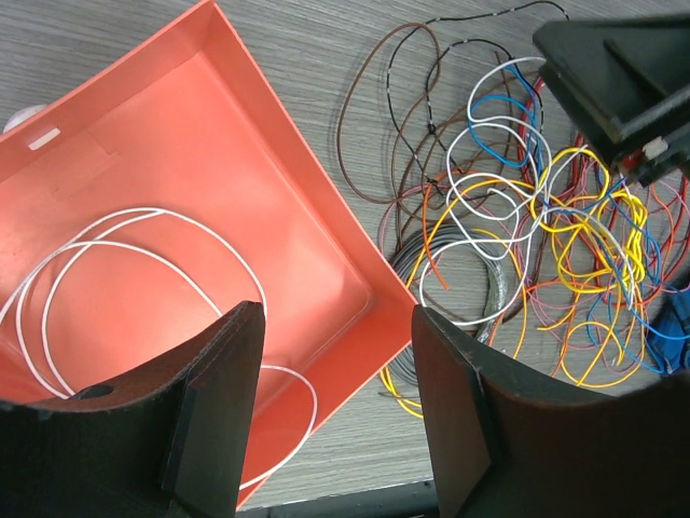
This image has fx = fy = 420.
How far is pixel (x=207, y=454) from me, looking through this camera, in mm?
Approximately 87 millimetres.
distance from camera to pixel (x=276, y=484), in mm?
290 millimetres.
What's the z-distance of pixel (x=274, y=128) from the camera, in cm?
Its depth is about 22.6 centimetres.
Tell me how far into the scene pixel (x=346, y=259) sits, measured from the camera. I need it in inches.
It's roughly 11.3 inches from the lens.
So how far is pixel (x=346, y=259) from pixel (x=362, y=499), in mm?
Close to 194 millimetres.
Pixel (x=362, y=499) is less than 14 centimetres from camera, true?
no
